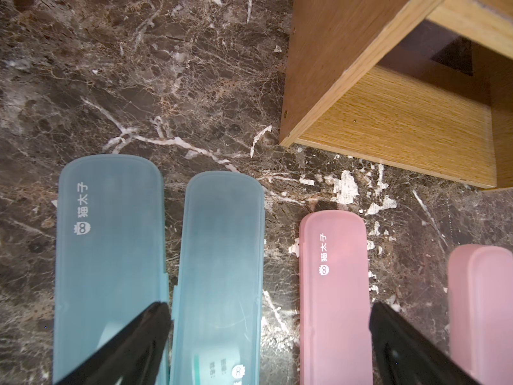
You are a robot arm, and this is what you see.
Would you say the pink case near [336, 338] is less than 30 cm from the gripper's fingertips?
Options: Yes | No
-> Yes
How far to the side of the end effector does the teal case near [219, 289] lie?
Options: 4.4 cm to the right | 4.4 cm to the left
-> 4.4 cm to the left
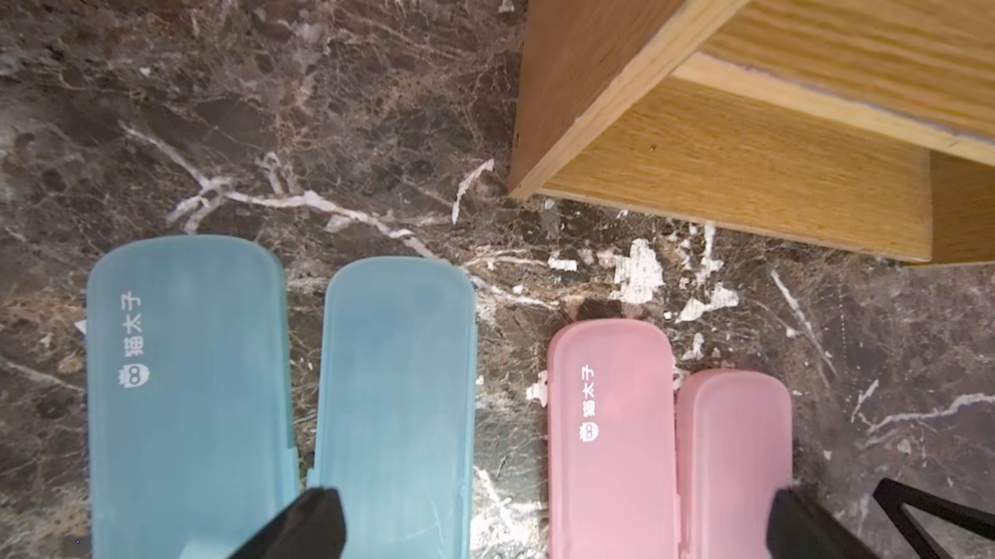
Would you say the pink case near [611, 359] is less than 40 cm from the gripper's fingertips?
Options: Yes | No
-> Yes
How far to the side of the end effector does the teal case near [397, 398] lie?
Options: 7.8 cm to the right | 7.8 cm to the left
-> 7.8 cm to the left
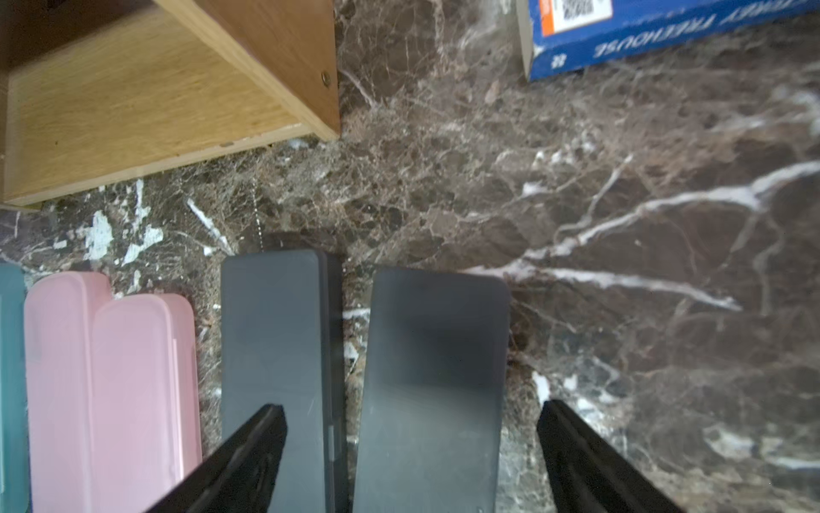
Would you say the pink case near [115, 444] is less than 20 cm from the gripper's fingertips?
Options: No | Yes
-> No
